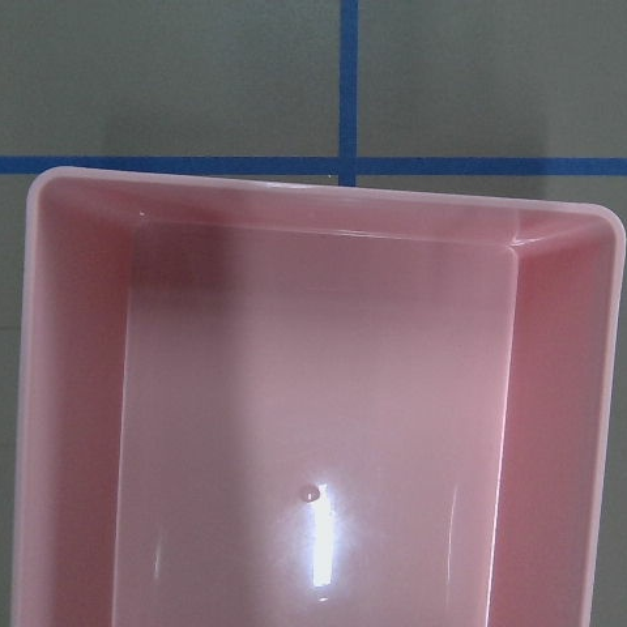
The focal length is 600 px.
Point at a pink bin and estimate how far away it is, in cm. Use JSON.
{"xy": [315, 405], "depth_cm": 35.3}
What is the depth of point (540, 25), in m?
0.344
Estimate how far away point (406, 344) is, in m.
0.351
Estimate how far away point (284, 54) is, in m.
0.344
